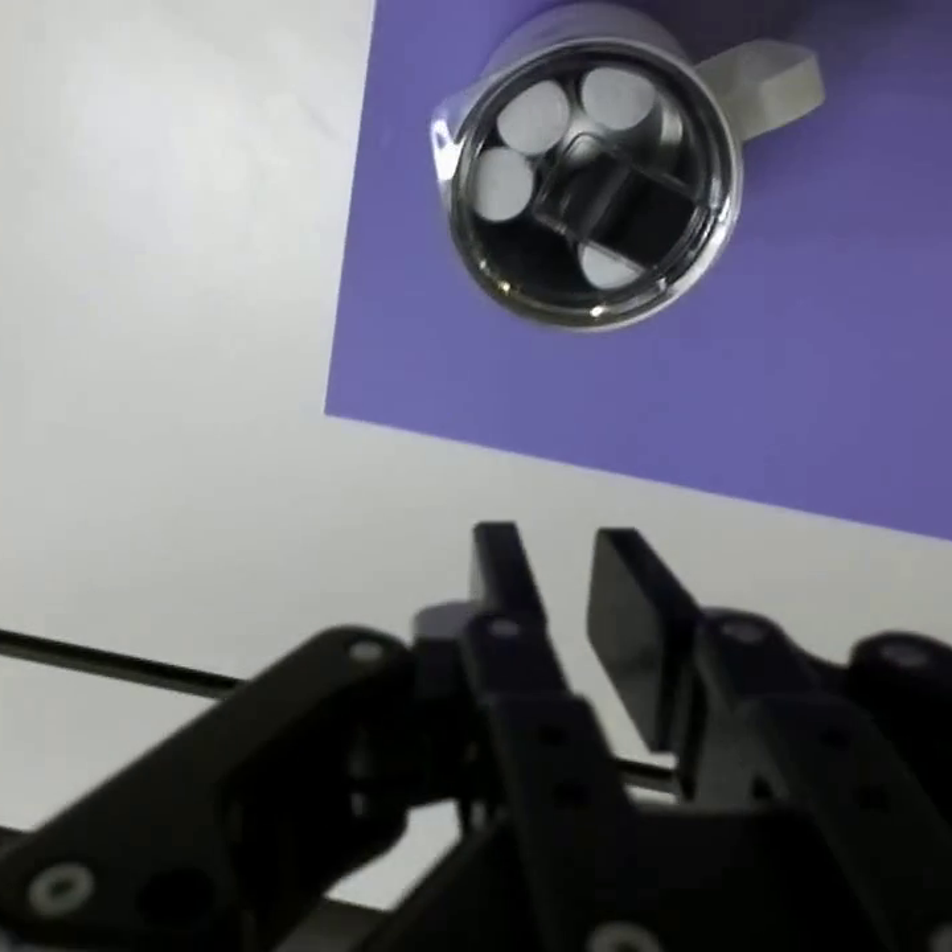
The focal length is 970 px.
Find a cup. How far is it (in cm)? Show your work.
Position in the image: (632, 213)
Opposite edges: (488, 65), (733, 228)
Size in pixels = √((733 − 488)² + (228 − 65)²) = 294 px
Actual size ≈ 8.5 cm
Depth = focal length × actual size / size in pixels = 970 × 8.5 / 294 = 28.0 cm
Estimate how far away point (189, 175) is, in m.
0.401
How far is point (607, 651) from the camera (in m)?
0.171
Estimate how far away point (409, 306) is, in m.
0.415
